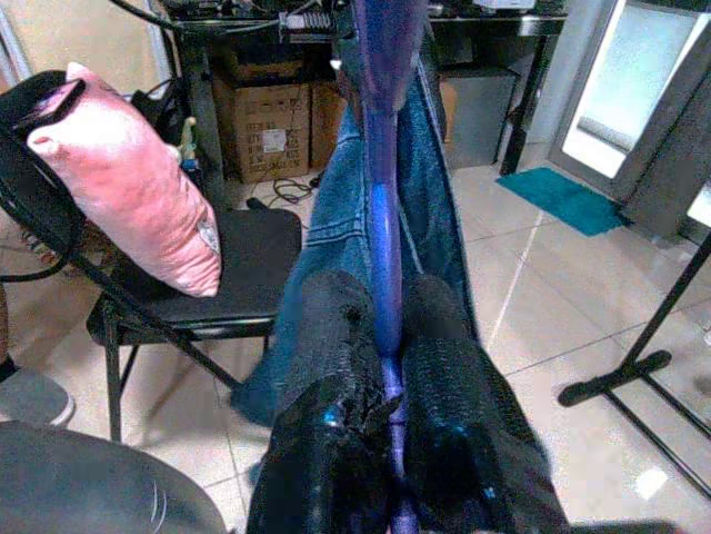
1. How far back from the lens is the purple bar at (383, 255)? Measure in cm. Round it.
Approximately 8 centimeters.
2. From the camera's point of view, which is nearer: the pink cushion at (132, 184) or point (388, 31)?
Looks like point (388, 31).
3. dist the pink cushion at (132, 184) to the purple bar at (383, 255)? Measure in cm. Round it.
It comes to 67 centimeters.
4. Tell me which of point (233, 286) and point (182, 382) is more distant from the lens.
I'd go with point (182, 382).
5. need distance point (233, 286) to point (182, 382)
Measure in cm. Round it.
The distance is about 39 centimeters.
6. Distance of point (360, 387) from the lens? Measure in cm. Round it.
About 6 centimeters.
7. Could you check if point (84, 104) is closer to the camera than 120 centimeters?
yes
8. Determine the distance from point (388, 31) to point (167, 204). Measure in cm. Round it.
That's roughly 71 centimeters.
